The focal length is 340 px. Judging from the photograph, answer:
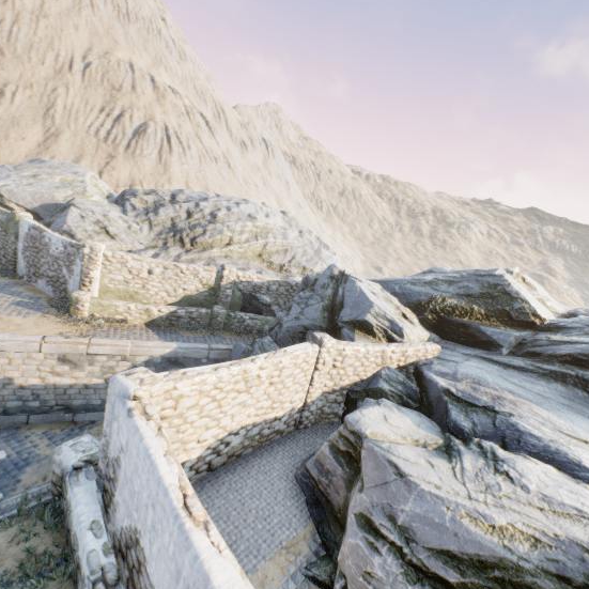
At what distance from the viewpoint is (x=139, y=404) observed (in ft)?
19.3

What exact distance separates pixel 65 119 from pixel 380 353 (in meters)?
53.3

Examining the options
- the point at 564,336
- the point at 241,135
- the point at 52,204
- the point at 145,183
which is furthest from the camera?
the point at 241,135

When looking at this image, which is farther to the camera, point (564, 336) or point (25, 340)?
point (564, 336)

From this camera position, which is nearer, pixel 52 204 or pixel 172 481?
pixel 172 481

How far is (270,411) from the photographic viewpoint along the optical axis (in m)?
9.83

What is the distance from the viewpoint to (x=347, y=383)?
11927mm

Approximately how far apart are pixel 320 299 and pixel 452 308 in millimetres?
6906

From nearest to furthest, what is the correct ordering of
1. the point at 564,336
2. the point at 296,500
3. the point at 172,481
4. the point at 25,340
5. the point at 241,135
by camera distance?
the point at 172,481
the point at 296,500
the point at 25,340
the point at 564,336
the point at 241,135

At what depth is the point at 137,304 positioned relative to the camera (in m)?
16.2

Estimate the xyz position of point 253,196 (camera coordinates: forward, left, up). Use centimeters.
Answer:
(6353, 732, 1799)

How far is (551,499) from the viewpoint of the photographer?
5655mm

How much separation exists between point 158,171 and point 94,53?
2675cm

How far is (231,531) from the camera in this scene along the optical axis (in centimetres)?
728

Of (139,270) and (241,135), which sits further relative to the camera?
(241,135)

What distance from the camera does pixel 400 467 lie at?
6.15m

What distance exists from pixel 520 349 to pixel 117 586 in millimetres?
15605

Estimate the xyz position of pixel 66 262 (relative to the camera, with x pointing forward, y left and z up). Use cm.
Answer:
(1608, 1033, 144)

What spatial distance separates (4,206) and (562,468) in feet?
98.4

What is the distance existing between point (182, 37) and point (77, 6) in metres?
26.5

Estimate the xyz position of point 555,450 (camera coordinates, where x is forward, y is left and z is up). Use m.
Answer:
(7.91, -6.30, -3.77)

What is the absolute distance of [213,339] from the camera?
16613 mm

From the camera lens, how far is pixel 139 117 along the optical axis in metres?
51.8
